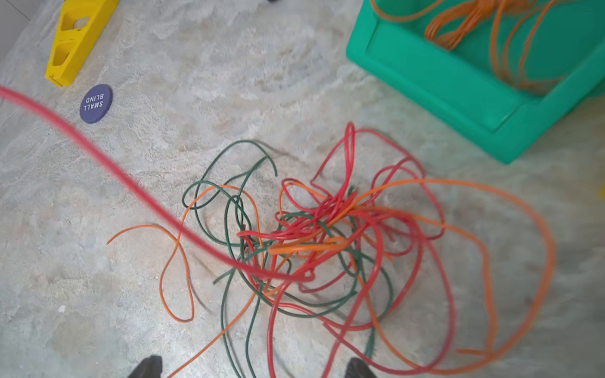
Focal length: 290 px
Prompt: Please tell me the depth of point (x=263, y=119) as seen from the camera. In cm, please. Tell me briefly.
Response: Roughly 25.8cm.

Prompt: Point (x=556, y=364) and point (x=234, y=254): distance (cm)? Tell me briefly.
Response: 19.4cm

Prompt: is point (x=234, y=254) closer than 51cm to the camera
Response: yes

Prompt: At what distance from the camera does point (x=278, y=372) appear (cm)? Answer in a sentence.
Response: Point (x=278, y=372) sits about 19.2cm away.

